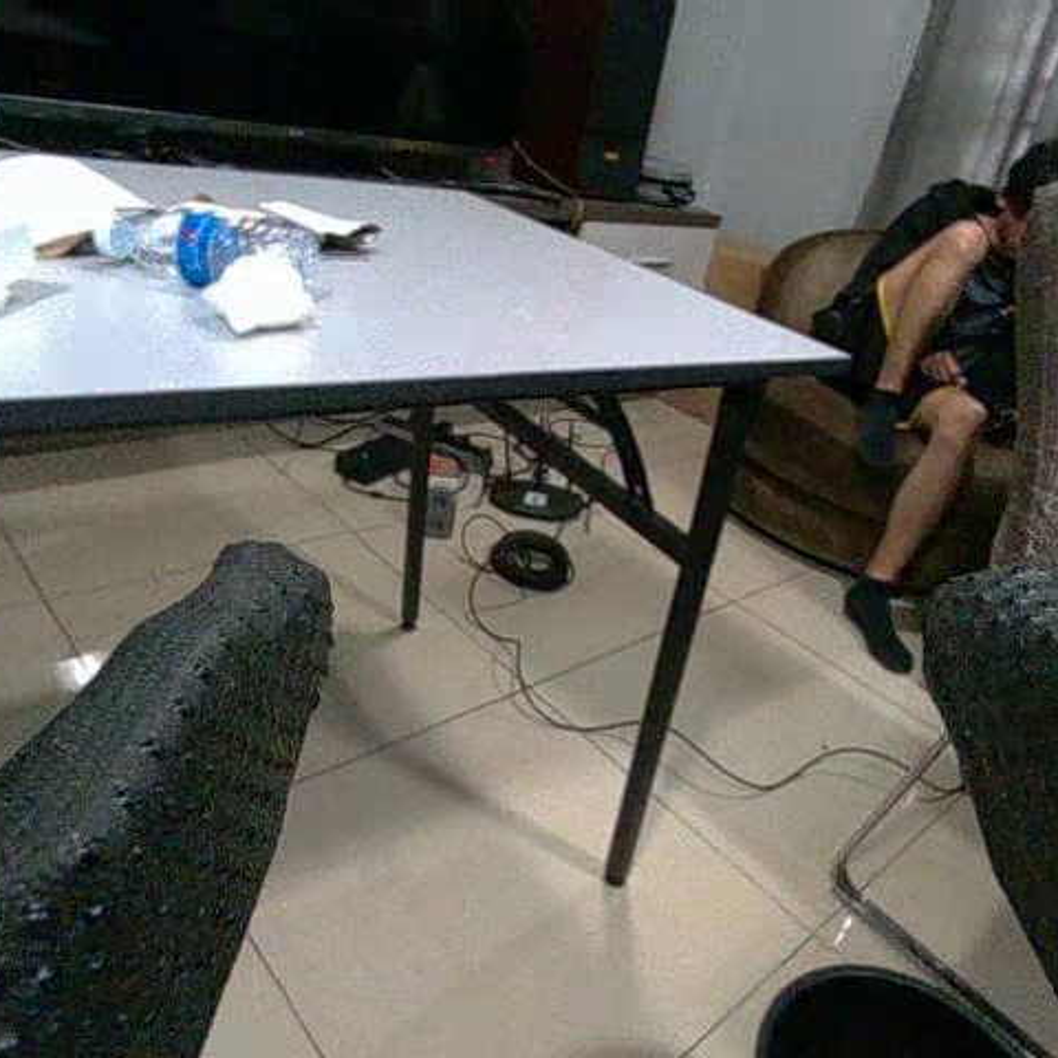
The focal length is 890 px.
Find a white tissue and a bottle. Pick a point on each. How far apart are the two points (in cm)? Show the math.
White tissue: pixel (256, 296), depth ≈ 54.8 cm
Bottle: pixel (195, 243), depth ≈ 59.7 cm
Offset in the image plane ≈ 7.7 cm
Depth offset = 59.7 - 54.8 = 4.9 cm
Straight-line distance = √(offset in the image plane² + depth offset²) = √(7.7² + 4.9²) = 9.1 cm
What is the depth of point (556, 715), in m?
1.320
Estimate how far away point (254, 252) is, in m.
0.607
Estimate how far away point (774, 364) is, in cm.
71.9
